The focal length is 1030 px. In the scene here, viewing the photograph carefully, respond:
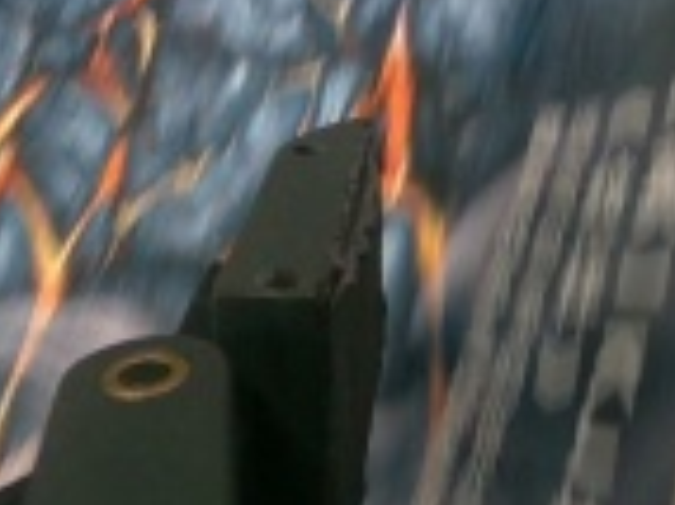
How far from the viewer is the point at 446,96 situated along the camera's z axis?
12.0 centimetres

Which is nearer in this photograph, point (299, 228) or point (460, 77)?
point (299, 228)

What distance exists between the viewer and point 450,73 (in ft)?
0.396

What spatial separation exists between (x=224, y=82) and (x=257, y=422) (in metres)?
0.080

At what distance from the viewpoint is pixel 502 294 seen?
0.101 m

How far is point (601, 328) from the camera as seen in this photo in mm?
94

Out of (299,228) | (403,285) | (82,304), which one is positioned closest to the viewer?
(299,228)

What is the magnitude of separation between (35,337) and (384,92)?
0.060 meters

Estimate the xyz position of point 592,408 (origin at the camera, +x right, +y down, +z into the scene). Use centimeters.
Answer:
(2.3, 1.4, 9.2)

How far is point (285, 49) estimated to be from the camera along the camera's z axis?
0.472 feet

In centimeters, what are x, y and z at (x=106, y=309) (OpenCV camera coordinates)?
(-3.0, 0.7, 14.0)

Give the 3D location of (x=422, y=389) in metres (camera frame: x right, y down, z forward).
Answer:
(0.009, 0.013, 0.102)

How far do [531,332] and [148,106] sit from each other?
81 millimetres

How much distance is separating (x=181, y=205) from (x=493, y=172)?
4.9cm

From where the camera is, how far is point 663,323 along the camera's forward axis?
0.091 meters

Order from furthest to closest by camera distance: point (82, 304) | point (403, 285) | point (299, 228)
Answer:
1. point (82, 304)
2. point (403, 285)
3. point (299, 228)

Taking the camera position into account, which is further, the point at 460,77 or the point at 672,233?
the point at 460,77

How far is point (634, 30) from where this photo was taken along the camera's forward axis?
0.105 m

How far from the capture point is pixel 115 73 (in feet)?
0.543

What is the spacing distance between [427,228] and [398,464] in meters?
0.026

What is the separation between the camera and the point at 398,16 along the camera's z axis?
13.2 cm

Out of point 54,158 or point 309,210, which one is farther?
point 54,158
